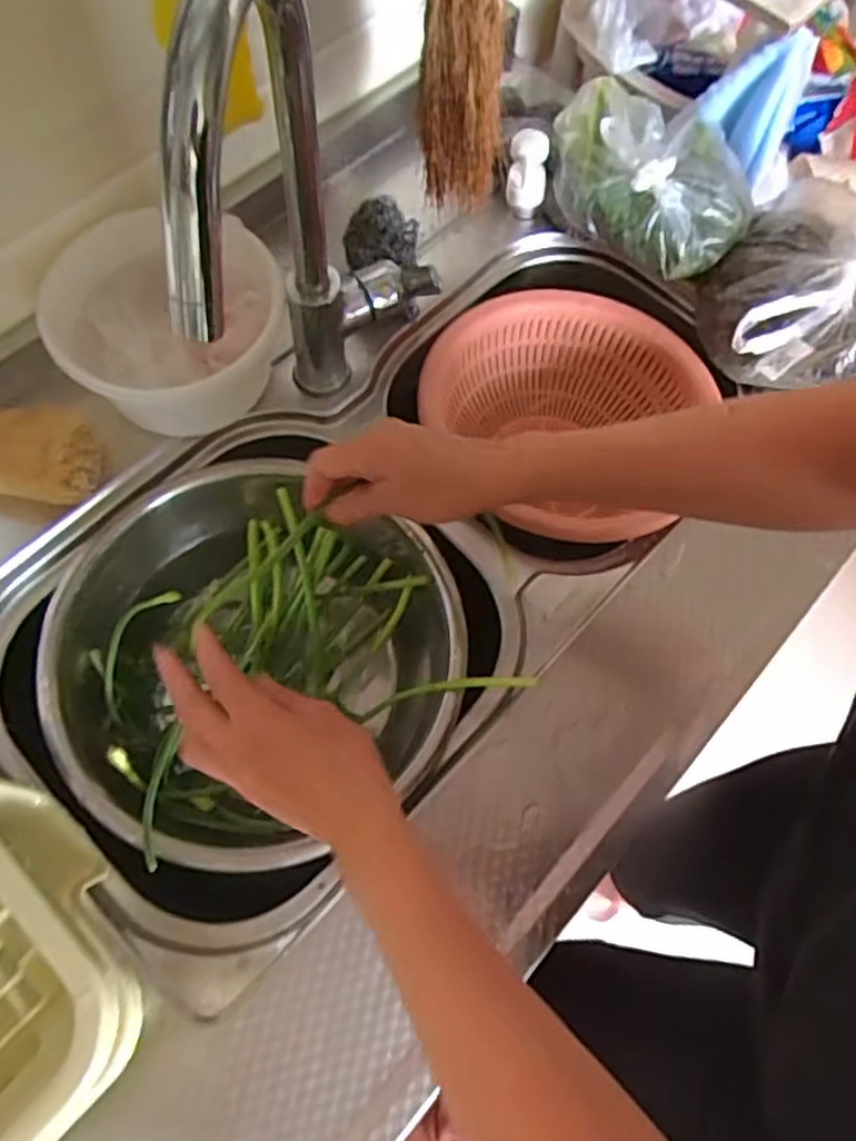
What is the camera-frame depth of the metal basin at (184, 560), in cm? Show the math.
Edge pixels: (35, 673), (466, 673)
Real size parallel to the image plane: about 35.4 cm
Size in pixels = 466 - 35 = 431 px
Focal length: about 730 px
Distance = focal length * real size / size in pixels = 730 * 35.4 / 431 = 60.0 cm
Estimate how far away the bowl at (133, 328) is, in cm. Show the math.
Edge pixels: (35, 322), (285, 322)
Real size parallel to the image plane: about 19.6 cm
Size in pixels = 285 - 35 = 250 px
Distance = focal length * real size / size in pixels = 730 * 19.6 / 250 = 57.2 cm
